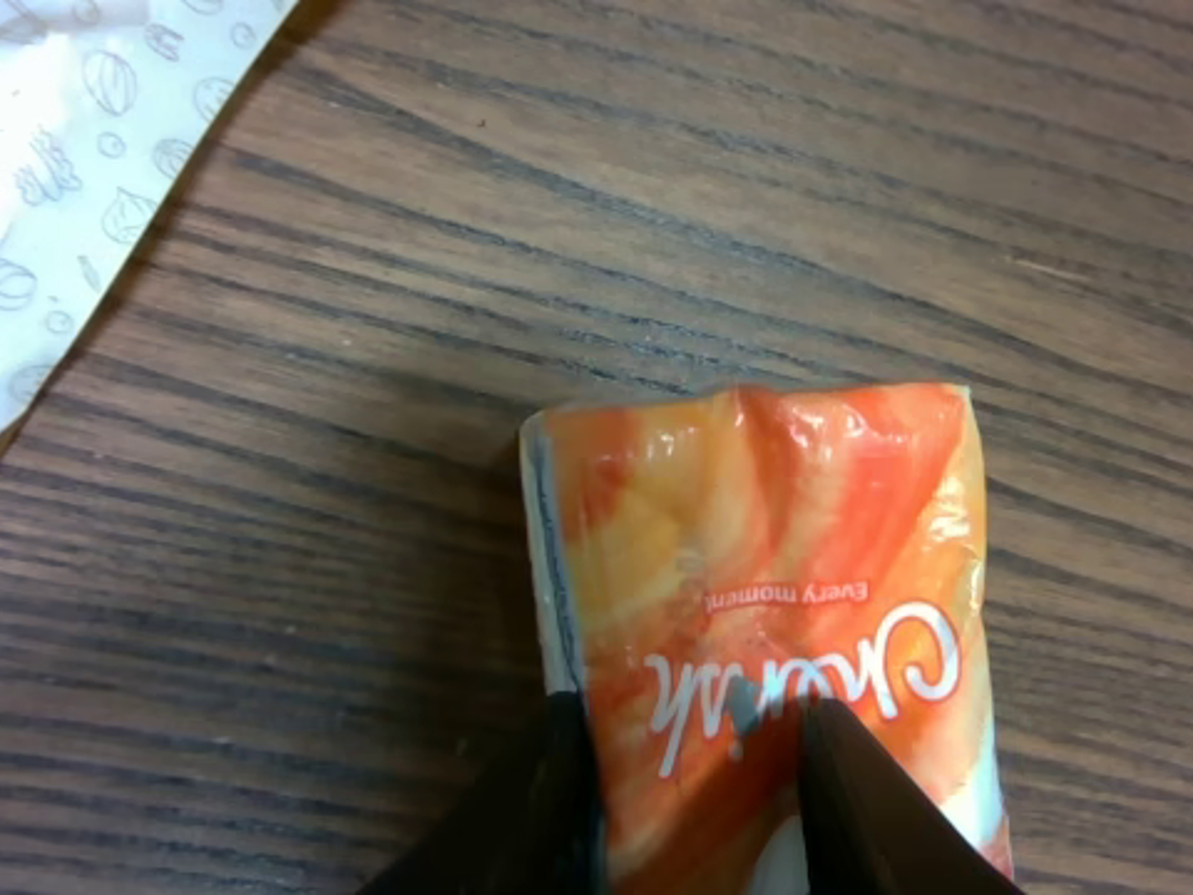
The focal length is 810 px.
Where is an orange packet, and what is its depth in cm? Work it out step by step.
Position in the image: (754, 518)
Edge pixels: (546, 659), (979, 622)
Apparent size = sqrt((979 - 546)^2 + (659 - 622)^2) = 435 px
Physical size: about 5.1 cm
Depth = focal length * physical size / apparent size = 810 * 5.1 / 435 = 9.5 cm
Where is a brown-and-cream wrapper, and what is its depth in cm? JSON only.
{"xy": [75, 88], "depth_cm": 8.5}
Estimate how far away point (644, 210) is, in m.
0.110
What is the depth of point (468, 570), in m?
0.104
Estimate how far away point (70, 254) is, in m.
0.088
